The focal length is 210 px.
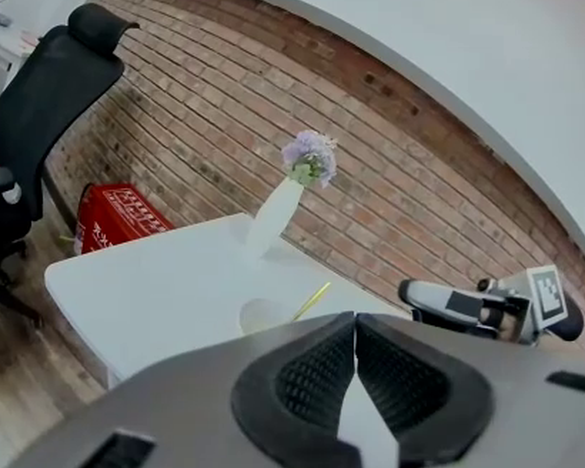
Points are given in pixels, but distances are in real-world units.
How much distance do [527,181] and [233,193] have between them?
109.3 cm

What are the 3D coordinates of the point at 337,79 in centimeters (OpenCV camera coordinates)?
(12.6, -52.6, 61.3)

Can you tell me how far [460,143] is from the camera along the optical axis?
0.554m

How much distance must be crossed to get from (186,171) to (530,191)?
53.77 inches

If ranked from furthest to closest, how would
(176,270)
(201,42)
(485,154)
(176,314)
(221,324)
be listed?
(201,42) > (485,154) > (176,270) > (221,324) > (176,314)

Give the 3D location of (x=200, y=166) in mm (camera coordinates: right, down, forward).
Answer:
(-349, -240, 787)

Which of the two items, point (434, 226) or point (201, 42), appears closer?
point (434, 226)

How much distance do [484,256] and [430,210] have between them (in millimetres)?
309

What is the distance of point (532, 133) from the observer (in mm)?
362

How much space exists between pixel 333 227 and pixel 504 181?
68.5cm

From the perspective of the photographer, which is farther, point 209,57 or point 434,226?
point 209,57

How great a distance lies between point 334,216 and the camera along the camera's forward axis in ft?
2.337

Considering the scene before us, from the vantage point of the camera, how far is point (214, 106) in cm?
73.2

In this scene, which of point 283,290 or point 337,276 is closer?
point 283,290

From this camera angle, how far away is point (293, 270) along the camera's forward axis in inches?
24.08

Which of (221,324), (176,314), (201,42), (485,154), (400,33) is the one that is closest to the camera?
(176,314)

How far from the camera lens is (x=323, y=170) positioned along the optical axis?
456 mm

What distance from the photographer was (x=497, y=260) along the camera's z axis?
23.74 inches

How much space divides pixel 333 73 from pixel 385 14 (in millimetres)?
260

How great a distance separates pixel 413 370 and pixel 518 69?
0.912 meters

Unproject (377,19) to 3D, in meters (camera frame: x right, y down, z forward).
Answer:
(0.206, -0.634, 0.418)

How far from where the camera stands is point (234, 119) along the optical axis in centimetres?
72.3

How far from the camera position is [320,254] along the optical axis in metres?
0.752
